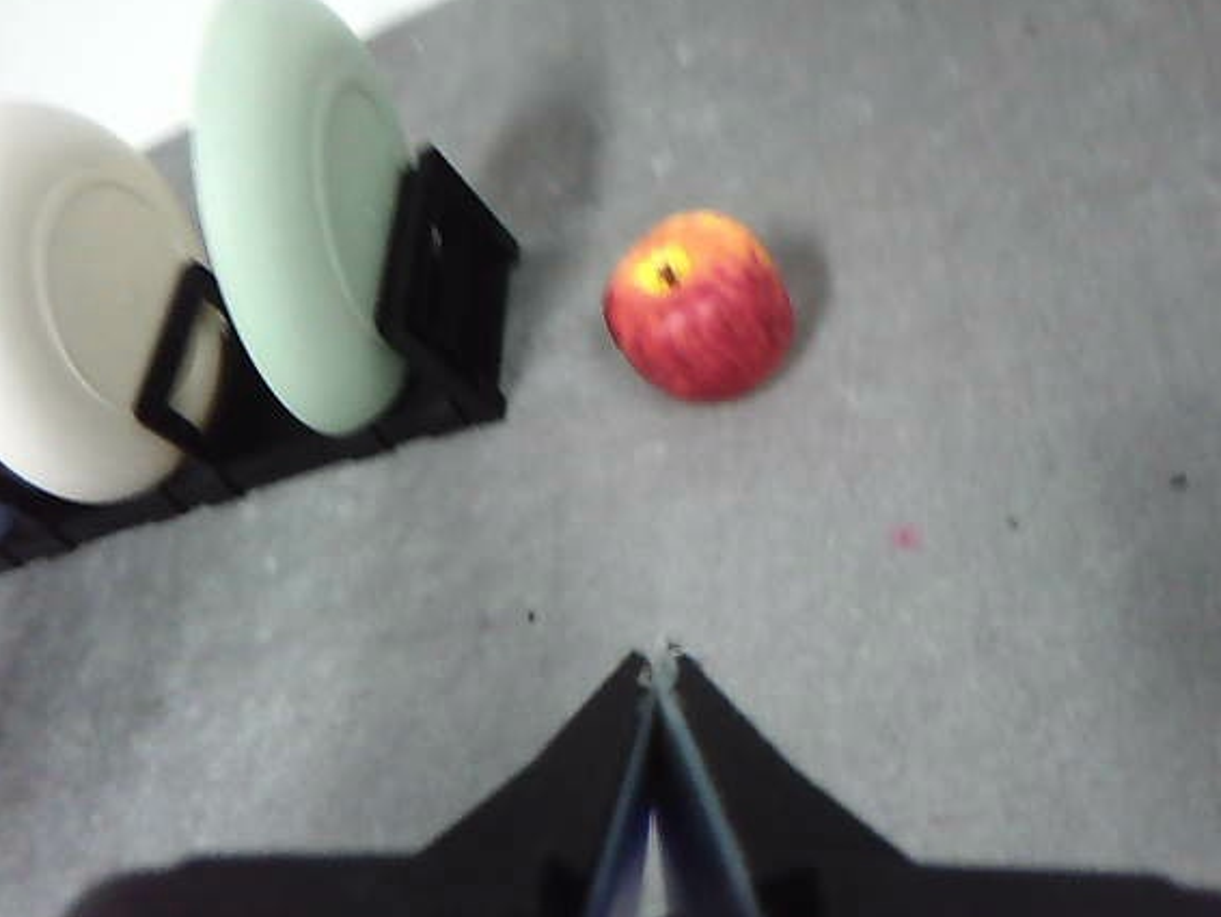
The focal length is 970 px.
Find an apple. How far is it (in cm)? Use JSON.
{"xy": [697, 305], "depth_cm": 36.9}
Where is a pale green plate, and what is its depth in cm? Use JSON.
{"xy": [298, 143], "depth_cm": 37.0}
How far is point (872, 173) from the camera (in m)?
0.443
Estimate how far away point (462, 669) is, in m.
0.414
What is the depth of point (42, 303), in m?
0.430
